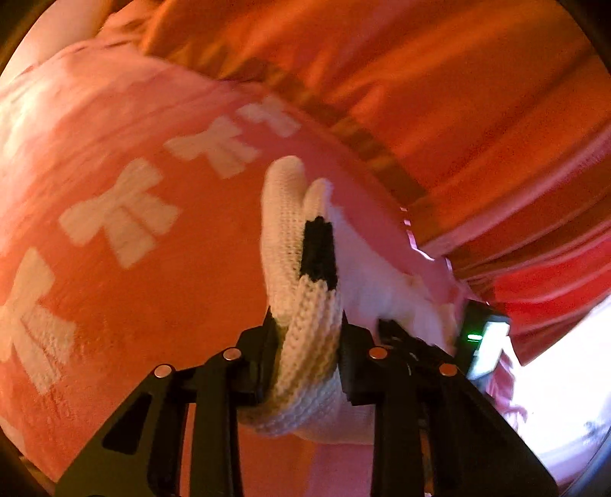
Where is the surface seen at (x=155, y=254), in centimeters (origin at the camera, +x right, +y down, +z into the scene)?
(-12.5, 0.4, 17.1)

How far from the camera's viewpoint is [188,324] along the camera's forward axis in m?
0.17

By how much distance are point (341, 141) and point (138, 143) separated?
342mm

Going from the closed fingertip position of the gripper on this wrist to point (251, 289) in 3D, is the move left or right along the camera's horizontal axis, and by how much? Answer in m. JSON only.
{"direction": "left", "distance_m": 0.047}

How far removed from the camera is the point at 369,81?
0.29 meters

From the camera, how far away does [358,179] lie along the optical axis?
41.2 cm

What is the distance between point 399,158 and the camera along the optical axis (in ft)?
1.27

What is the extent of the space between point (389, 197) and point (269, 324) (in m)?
0.43

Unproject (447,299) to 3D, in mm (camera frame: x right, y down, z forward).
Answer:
(317, 109, 440)

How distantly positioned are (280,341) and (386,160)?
409 millimetres

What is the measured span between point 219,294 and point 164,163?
0.506 ft

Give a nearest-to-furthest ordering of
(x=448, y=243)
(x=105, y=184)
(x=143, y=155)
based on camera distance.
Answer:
(x=105, y=184)
(x=143, y=155)
(x=448, y=243)

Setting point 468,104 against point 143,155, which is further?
point 468,104

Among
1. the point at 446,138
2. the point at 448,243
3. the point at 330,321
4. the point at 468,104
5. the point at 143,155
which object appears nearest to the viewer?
the point at 330,321

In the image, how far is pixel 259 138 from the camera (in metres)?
0.31

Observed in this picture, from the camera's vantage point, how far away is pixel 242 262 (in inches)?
8.53

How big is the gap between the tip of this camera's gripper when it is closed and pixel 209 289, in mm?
98

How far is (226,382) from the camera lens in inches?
2.59

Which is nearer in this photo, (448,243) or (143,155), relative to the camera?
(143,155)

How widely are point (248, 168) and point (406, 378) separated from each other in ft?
0.90

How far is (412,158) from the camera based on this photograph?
0.38m

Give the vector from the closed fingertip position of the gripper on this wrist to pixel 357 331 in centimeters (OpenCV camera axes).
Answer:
(2.3, -0.1, -3.7)

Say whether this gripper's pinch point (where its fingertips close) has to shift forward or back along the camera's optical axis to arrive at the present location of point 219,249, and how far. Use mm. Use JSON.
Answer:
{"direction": "forward", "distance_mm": 78}

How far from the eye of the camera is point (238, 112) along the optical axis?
0.31 metres

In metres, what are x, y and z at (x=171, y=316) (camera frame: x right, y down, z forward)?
(-0.104, 0.052, 0.160)

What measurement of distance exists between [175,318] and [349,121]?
15.38 inches
